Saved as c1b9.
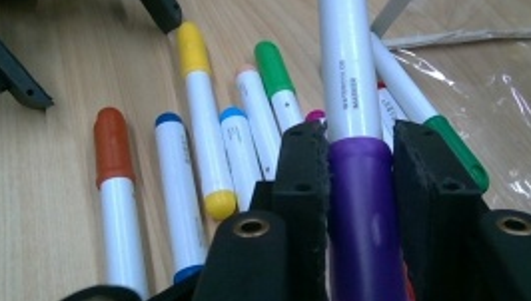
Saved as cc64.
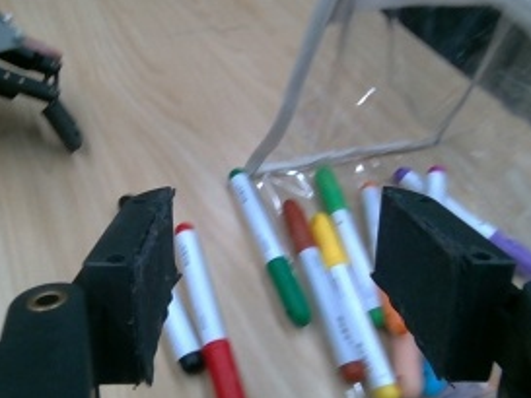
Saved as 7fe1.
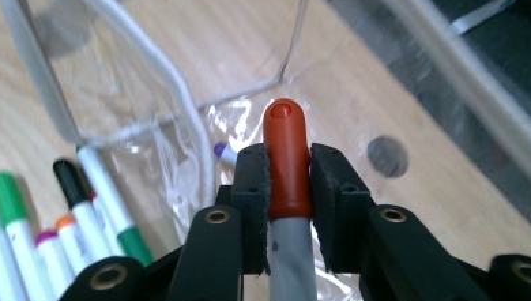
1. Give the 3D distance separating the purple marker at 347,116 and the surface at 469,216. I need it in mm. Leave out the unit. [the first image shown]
37
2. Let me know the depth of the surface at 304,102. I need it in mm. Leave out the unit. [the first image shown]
268
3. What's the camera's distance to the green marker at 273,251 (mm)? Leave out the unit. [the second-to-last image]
295
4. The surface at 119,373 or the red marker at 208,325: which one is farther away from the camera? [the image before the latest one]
red marker at 208,325
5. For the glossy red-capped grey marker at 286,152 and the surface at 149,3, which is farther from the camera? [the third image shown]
surface at 149,3
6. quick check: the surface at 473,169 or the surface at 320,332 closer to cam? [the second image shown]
surface at 320,332
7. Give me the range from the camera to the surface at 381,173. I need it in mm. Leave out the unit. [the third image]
318
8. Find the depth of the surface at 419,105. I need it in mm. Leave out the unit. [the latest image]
361
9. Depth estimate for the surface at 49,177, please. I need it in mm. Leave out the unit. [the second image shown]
319
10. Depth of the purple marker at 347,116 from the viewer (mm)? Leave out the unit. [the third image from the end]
98
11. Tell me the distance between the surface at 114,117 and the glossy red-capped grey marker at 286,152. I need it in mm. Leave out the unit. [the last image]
238
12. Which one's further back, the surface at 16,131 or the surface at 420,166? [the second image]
surface at 420,166
